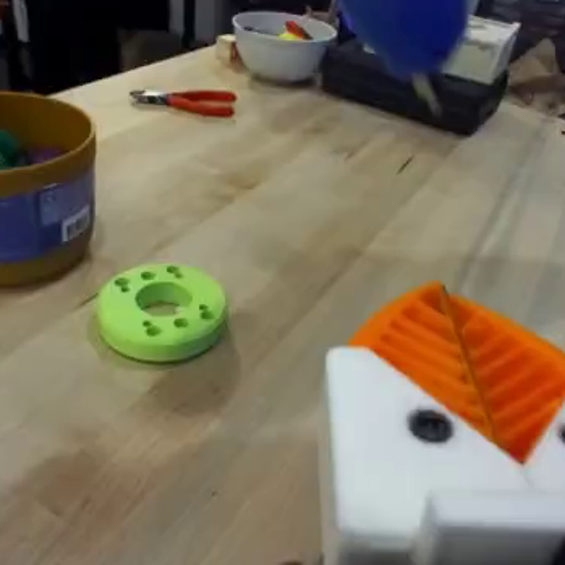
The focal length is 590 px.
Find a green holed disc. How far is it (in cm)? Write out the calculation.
Pixel: (161, 300)
Opposite edges: (97, 313), (225, 313)
Apparent size = 225 - 97 = 128 px
Real size ≈ 8.4 cm
Depth = focal length × real size / apparent size = 590 × 8.4 / 128 = 38.7 cm
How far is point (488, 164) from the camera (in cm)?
71.6
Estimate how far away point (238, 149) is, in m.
0.665
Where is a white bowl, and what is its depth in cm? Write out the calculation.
Pixel: (282, 60)
Opposite edges: (236, 38), (322, 55)
Apparent size = √((322 - 236)² + (55 - 38)²) = 88 px
Real size ≈ 12.2 cm
Depth = focal length × real size / apparent size = 590 × 12.2 / 88 = 81.8 cm
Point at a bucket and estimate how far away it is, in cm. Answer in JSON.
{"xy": [2, 222], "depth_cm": 38.5}
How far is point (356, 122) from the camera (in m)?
0.781
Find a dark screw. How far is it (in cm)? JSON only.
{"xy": [429, 426], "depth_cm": 11.4}
